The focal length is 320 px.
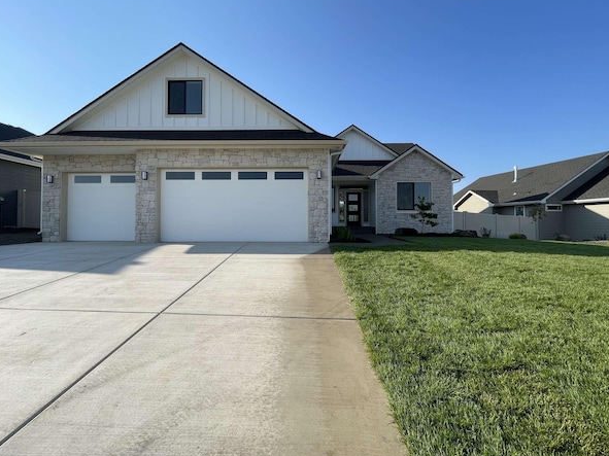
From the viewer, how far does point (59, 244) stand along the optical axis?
10359mm

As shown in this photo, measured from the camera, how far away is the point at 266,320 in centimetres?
367

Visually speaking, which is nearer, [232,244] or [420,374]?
[420,374]

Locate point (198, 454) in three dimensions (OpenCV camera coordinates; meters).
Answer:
(-0.58, 1.23, 1.76)

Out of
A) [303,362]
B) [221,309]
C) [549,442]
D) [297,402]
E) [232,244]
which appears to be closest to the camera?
[549,442]

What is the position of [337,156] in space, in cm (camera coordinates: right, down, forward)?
(129, -278, 1230)

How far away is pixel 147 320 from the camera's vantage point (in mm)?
3627

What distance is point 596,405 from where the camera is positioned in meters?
1.99

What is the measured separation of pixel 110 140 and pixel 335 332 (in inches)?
398

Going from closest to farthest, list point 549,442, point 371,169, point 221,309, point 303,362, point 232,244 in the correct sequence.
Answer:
point 549,442, point 303,362, point 221,309, point 232,244, point 371,169

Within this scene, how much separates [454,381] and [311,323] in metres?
1.65

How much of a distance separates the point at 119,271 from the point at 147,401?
4.66 meters

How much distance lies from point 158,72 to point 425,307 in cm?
1205

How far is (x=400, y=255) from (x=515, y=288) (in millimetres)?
3075

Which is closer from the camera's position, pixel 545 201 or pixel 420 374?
pixel 420 374

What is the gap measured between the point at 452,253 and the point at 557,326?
16.3 feet

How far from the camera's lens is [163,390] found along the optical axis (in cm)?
234

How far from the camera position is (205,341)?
3145 millimetres

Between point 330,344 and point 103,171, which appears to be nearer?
point 330,344

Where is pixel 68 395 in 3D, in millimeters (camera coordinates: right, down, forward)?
(-1674, 1190, 2285)

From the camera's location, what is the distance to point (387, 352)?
9.05ft

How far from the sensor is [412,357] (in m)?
2.66

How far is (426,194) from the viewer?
1628 centimetres
